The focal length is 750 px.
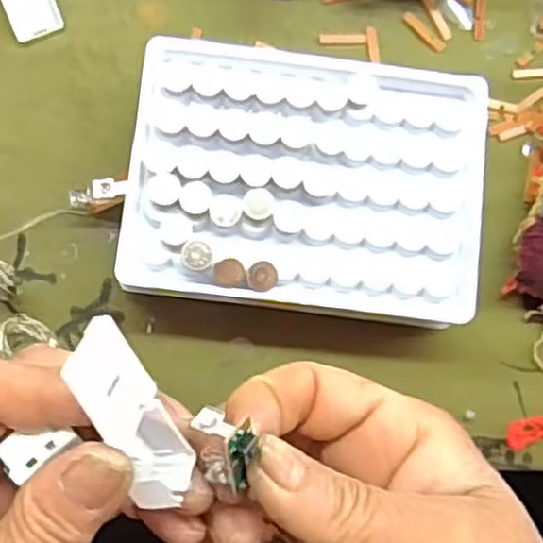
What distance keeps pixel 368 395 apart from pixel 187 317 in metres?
0.10

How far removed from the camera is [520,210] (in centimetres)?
30.9

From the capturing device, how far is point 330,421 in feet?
0.71

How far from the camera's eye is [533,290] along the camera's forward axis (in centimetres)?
29.5

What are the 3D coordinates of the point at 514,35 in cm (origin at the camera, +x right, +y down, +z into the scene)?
(10.3, -10.0, 32.1)

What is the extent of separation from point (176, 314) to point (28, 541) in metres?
0.12

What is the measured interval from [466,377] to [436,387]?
0.041 ft

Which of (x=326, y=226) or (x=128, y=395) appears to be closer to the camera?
(x=128, y=395)

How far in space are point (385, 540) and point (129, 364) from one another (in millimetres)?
78

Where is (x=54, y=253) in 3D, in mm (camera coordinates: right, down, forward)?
(-85, -7, 291)

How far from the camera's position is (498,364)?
0.30 metres

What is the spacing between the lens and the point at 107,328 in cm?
17.8

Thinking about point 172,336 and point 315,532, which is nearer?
point 315,532

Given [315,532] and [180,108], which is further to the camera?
[180,108]

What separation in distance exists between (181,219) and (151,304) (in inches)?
1.63

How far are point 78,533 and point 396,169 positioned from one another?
17.1 cm

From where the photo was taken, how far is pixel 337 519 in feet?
0.63

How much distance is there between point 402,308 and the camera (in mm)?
277

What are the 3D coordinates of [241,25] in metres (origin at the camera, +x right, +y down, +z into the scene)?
(-0.013, -0.103, 0.313)

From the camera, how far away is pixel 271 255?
10.67 inches

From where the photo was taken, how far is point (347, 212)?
279mm
